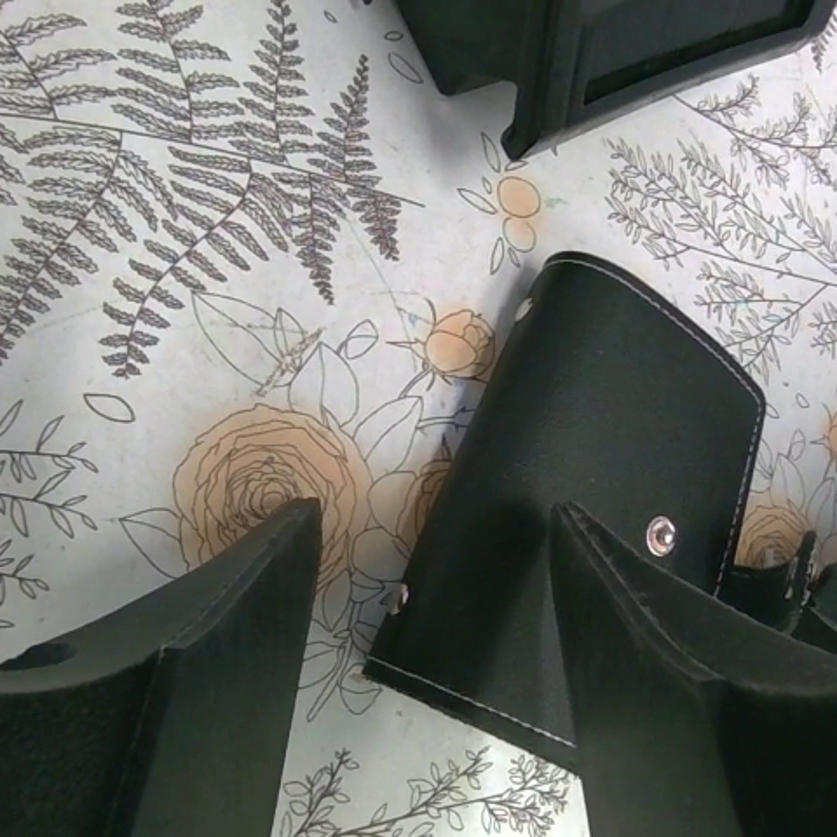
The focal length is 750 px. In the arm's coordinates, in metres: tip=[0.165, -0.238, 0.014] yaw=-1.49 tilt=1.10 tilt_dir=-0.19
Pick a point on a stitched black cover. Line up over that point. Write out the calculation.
Stitched black cover: pixel (614, 428)
Where the gripper would land: (429, 521)
Gap right in the picture: about 0.042 m
Gap up in the picture: about 0.021 m
Picture right, in the arm's axes = (cos(yaw), sin(yaw)) = (cos(-1.49), sin(-1.49)) = (0.081, -0.997)
Picture up, in the arm's axes = (-sin(yaw), cos(yaw)) = (0.997, 0.081)
Move = gap right * picture right + gap up * picture up = 0.042 * (0.081, -0.997) + 0.021 * (0.997, 0.081) = (0.024, -0.040) m
Target = tip + move = (0.165, -0.238) + (0.024, -0.040) = (0.189, -0.278) m
Distance to move = sqrt(0.024^2 + (-0.040)^2) = 0.047 m
Lined up to begin with (within 0.02 m)? 0.047 >= 0.02, so no
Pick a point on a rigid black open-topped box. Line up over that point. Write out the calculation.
Rigid black open-topped box: pixel (593, 56)
Where the gripper would land: (429, 521)
Gap right in the picture: about 0.025 m
Gap up in the picture: about 0.095 m
Picture right, in the arm's axes = (cos(yaw), sin(yaw)) = (cos(-1.49), sin(-1.49)) = (0.081, -0.997)
Picture up, in the arm's axes = (-sin(yaw), cos(yaw)) = (0.997, 0.081)
Move = gap right * picture right + gap up * picture up = 0.025 * (0.081, -0.997) + 0.095 * (0.997, 0.081) = (0.097, -0.017) m
Target = tip + move = (0.165, -0.238) + (0.097, -0.017) = (0.262, -0.255) m
Distance to move = sqrt(0.097^2 + (-0.017)^2) = 0.098 m
Lined up to begin with (within 0.02 m)? 0.098 >= 0.02, so no
